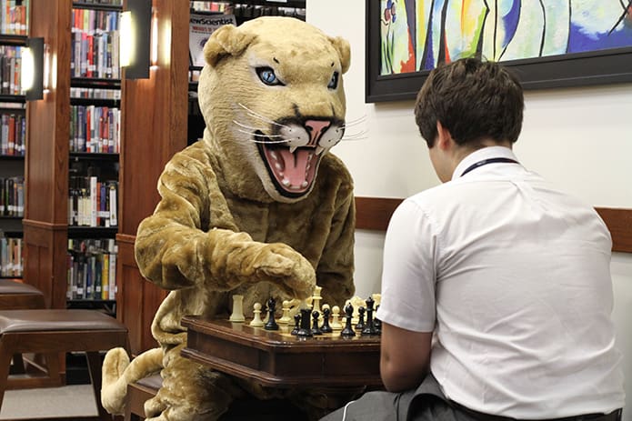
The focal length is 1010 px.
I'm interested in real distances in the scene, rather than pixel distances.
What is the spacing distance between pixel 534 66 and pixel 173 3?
217 cm

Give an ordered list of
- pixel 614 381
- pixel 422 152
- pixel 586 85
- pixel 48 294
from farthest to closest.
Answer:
pixel 48 294, pixel 422 152, pixel 586 85, pixel 614 381

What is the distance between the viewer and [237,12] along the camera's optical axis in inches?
199

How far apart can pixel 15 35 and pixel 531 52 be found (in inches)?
224

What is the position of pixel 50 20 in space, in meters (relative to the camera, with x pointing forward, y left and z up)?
(6.37, 1.67, 1.20)

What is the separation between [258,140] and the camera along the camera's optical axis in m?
2.84

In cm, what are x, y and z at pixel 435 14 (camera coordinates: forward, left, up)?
(310, -37, 60)

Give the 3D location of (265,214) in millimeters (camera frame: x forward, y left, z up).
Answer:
(2969, 150, -11)

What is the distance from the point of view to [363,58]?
3529 mm

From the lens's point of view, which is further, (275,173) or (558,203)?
(275,173)

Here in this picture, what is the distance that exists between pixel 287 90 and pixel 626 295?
1067 mm

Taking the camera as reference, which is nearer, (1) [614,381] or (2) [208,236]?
(1) [614,381]

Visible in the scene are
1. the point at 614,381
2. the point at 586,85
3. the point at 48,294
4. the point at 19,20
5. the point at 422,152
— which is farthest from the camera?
the point at 19,20

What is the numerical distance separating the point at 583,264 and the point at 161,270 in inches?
48.1

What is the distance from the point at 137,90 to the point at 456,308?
3.36 m

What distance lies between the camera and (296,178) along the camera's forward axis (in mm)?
2871

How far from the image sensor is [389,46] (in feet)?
11.0

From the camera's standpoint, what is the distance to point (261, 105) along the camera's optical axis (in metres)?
2.83

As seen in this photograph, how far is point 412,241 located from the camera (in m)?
1.84

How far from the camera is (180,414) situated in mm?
2664

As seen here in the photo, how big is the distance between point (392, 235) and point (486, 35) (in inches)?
45.9

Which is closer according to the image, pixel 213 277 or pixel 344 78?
pixel 213 277

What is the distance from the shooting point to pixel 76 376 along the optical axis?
235 inches
